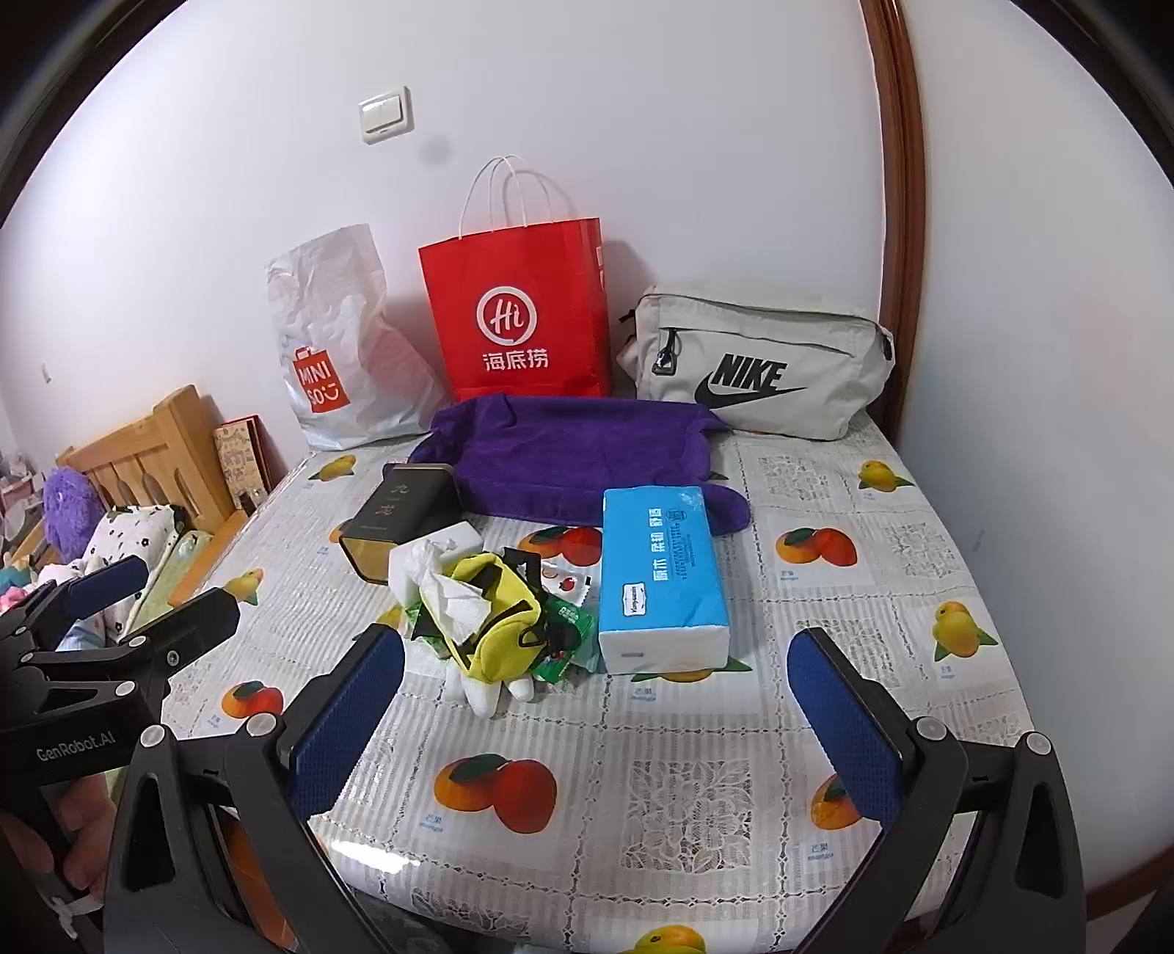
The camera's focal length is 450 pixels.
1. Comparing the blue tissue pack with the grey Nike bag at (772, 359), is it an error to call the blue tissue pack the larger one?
Yes
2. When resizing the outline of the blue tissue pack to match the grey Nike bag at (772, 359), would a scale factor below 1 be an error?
Yes
